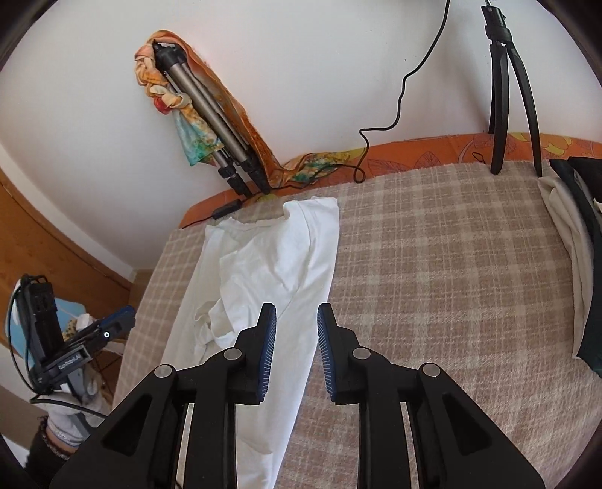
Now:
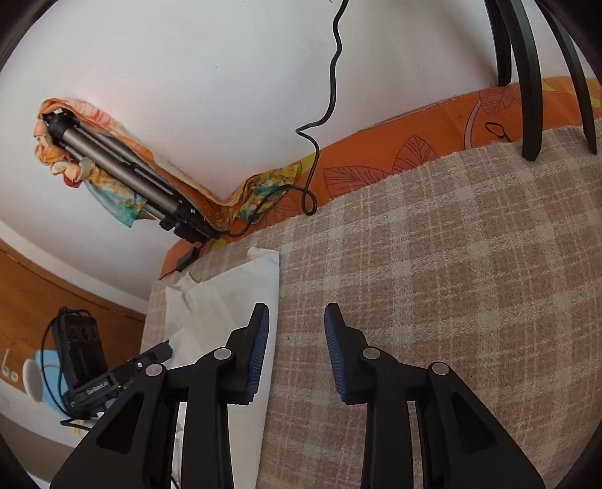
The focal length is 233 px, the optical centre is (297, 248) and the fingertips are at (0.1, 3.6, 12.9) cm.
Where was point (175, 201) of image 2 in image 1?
[246, 154]
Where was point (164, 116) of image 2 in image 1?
[263, 87]
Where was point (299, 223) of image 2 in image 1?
[351, 186]
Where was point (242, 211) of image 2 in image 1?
[299, 175]
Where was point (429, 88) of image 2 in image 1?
[444, 124]
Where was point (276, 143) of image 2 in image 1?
[336, 135]
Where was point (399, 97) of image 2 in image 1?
[424, 125]
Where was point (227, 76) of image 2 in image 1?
[325, 80]
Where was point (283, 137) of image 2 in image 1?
[342, 133]
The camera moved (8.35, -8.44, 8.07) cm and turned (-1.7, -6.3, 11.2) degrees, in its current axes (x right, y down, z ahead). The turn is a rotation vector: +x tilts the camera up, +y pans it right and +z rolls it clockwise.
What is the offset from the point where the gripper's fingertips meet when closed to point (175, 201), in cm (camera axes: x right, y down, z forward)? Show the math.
Same point in image 1: (246, 154)
Lens distortion: too large to triangulate
Depth by eye: about 26.1 cm
Right of the camera: about -15.3 cm
Down from the camera: about -5.9 cm
From the fingertips = (right, down, depth) - fingertips = (-15.3, -5.9, 26.1) - (0.1, 3.6, 12.9) = (-15.4, -9.5, 13.2) cm
Between the fingers? no
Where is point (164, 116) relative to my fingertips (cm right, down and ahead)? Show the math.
Same point in image 1: (263, 87)
Lens distortion: too large to triangulate
Depth by eye: about 19.6 cm
Right of the camera: about -14.7 cm
Down from the camera: about -14.7 cm
From the fingertips = (right, down, depth) - fingertips = (-14.7, -14.7, 19.6) - (0.1, 3.6, 12.9) = (-14.8, -18.3, 6.7) cm
Between the fingers? no
